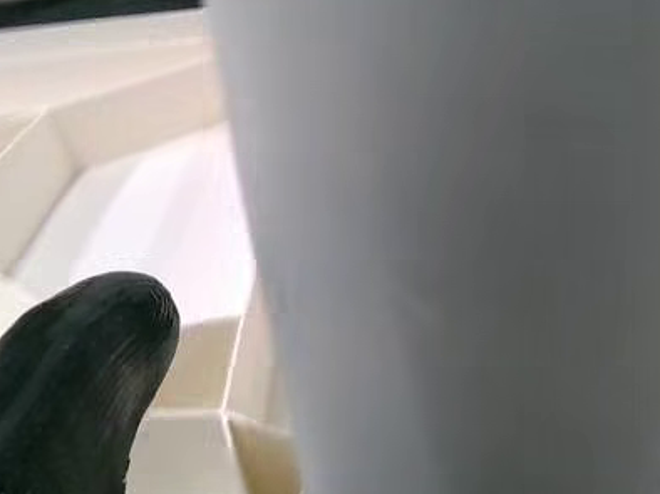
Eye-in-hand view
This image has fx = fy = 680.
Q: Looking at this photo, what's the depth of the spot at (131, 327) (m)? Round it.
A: Roughly 0.08 meters from the viewpoint.
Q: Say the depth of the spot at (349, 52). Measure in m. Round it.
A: Roughly 0.05 meters from the viewpoint.
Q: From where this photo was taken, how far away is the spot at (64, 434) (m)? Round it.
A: I'd say 0.07 meters.
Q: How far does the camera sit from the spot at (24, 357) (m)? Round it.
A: Close to 0.07 meters.
